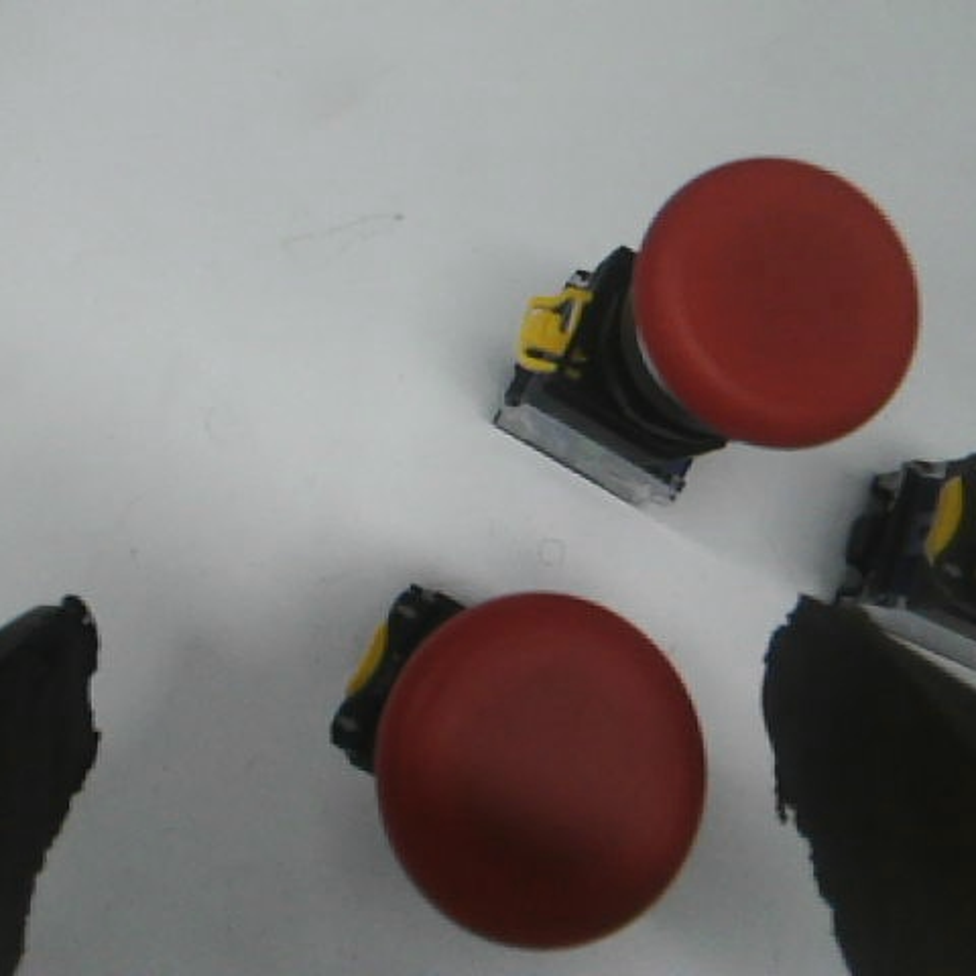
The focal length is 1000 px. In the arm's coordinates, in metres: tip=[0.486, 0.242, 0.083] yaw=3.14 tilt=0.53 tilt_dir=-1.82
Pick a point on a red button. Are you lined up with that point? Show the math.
Red button: pixel (541, 761)
Where the gripper would land: (437, 731)
Gap right in the image ≈ 0.013 m
Gap up in the image ≈ -0.003 m
Image right, in the arm's axes = (cos(yaw), sin(yaw)) = (cos(3.14), sin(3.14)) = (-1.000, 0.002)
Image up, in the arm's axes = (-sin(yaw), cos(yaw)) = (-0.002, -1.000)
Move = gap right × image right + gap up × image up = 0.013 × (-1.000, 0.002) + (-0.003) × (-0.002, -1.000) = (-0.013, 0.003) m
Target = tip + move = (0.486, 0.242) + (-0.013, 0.003) = (0.473, 0.245) m
Distance to move = √((-0.013)² + 0.003²) = 0.013 m
Lined up (within 0.02 m)? 0.013 < 0.02, so yes
